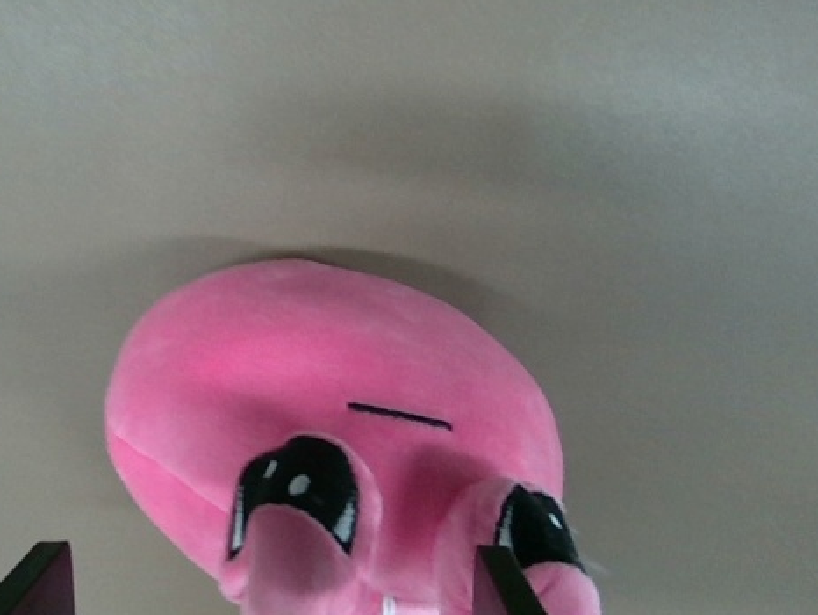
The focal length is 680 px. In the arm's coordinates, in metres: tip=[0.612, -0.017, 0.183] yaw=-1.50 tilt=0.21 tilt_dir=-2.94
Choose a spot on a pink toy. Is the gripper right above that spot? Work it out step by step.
Pink toy: at (320, 429)
Going straight down, the gripper lands at: (274, 556)
Error right in the image ≈ 0.014 m
Error up in the image ≈ 0.011 m
Image right, in the arm's axes = (cos(yaw), sin(yaw)) = (cos(-1.50), sin(-1.50)) = (0.071, -0.997)
Image up, in the arm's axes = (-sin(yaw), cos(yaw)) = (0.997, 0.071)
Move = error right × image right + error up × image up = 0.014 × (0.071, -0.997) + 0.011 × (0.997, 0.071) = (0.012, -0.013) m
Target = tip + move = (0.612, -0.017) + (0.012, -0.013) = (0.624, -0.030) m
Length of the move = √(0.012² + (-0.013)²) = 0.018 m
Lined up (within 0.02 m)? 0.018 < 0.02, so yes
